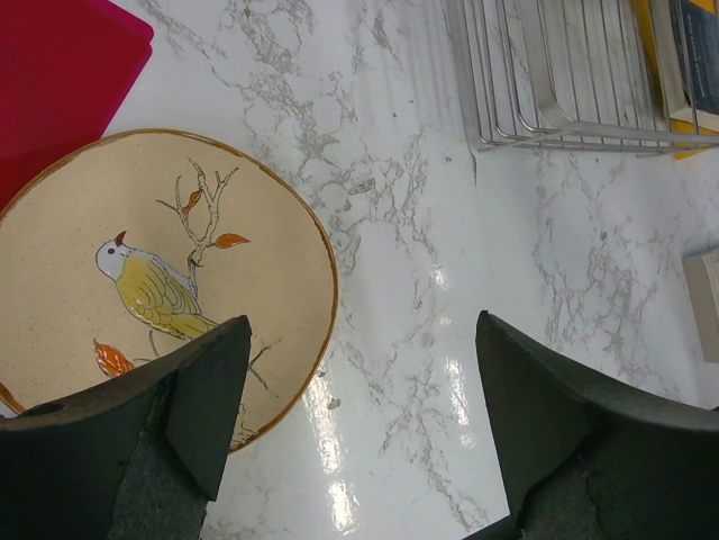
### What distance separates the surface at x=647, y=180 from the camera in millimeters? A rough figure will do. Don't use digits.
five hundred nine millimetres

### Say the depth of the surface at x=579, y=104. Give it in millimeters. A rough figure will do. Don't use digits.
four hundred sixty-nine millimetres

### Estimate how far from the lens the surface at x=205, y=523 is. Give it in millimeters. A rough figure will do. Don't use digits.
one hundred eight millimetres

### Depth to the surface at x=521, y=440, please. Give it in millimeters. A rough figure will do. Don't use digits.
one hundred six millimetres

### Give me the depth of the surface at x=487, y=167. Give it in millimeters. A rough figure will do. Don't use digits.
four hundred seven millimetres

